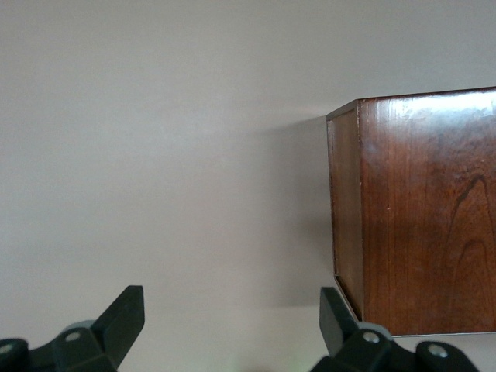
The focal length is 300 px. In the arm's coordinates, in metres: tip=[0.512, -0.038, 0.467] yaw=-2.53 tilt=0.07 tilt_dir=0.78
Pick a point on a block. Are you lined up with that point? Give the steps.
Block: at (412, 158)
Where the gripper would land: (260, 196)
Error right in the picture: about 0.213 m
Error up in the picture: about 0.074 m
Picture right, in the arm's axes = (cos(yaw), sin(yaw)) = (cos(-2.53), sin(-2.53)) = (-0.819, -0.574)
Picture up, in the arm's axes = (-sin(yaw), cos(yaw)) = (0.574, -0.819)
Move = error right * picture right + error up * picture up = 0.213 * (-0.819, -0.574) + 0.074 * (0.574, -0.819) = (-0.132, -0.183) m
Goal = tip + move = (0.512, -0.038) + (-0.132, -0.183) = (0.380, -0.221) m
Length of the move = sqrt((-0.132)^2 + (-0.183)^2) = 0.226 m
Lined up (within 0.02 m)? 0.226 >= 0.02, so no
